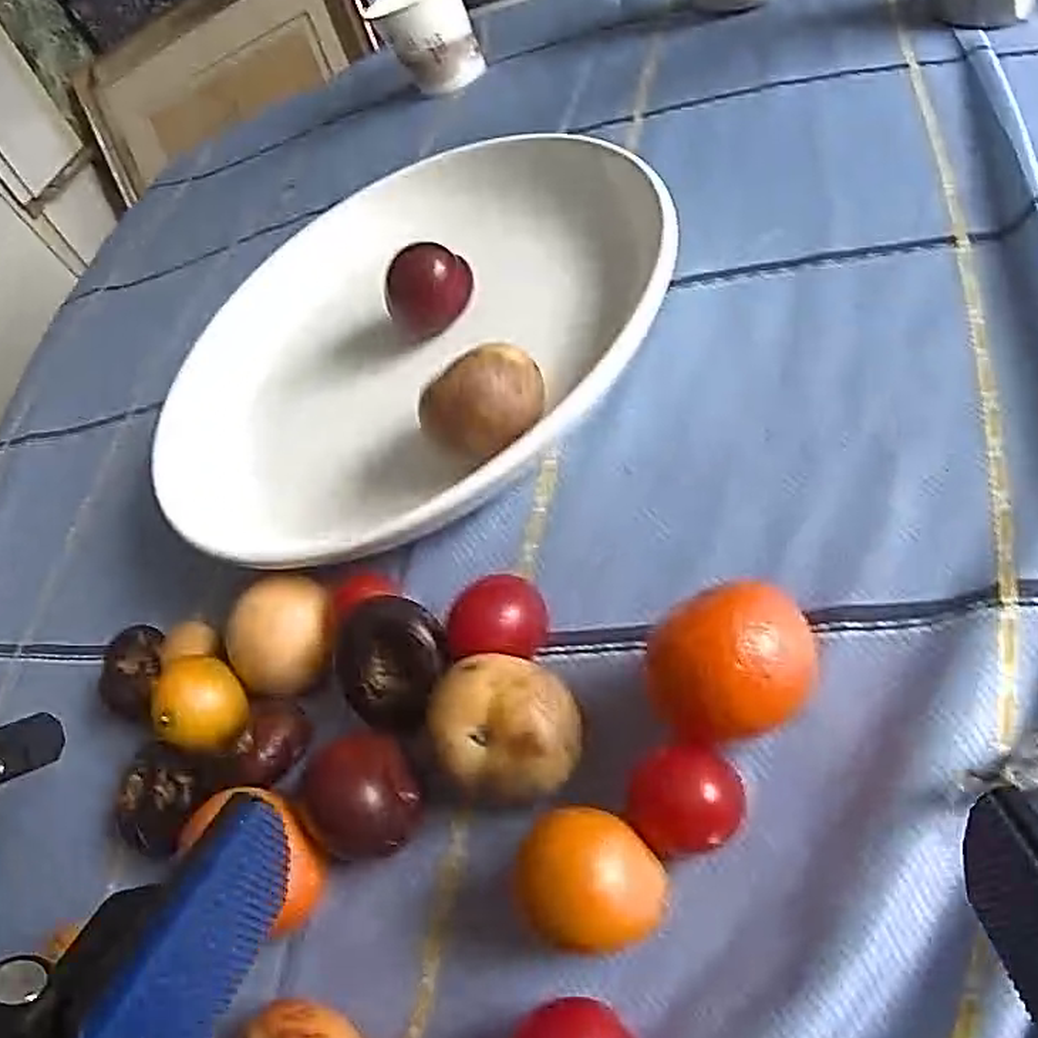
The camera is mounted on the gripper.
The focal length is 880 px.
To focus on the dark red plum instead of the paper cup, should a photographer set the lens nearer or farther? nearer
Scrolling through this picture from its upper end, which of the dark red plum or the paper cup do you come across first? the paper cup
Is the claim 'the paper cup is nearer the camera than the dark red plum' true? no
